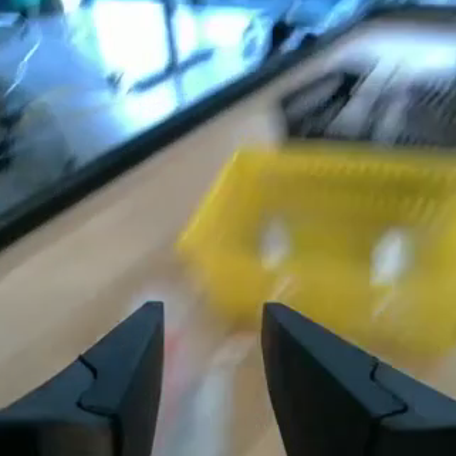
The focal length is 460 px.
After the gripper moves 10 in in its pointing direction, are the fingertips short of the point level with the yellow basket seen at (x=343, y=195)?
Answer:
No
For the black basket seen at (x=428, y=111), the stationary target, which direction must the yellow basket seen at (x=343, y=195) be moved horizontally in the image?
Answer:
Right
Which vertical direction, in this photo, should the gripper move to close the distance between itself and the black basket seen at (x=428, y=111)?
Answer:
Up
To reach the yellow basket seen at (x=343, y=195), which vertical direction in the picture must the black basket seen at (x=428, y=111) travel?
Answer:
Down
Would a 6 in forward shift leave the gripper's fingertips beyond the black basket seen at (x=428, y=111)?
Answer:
No
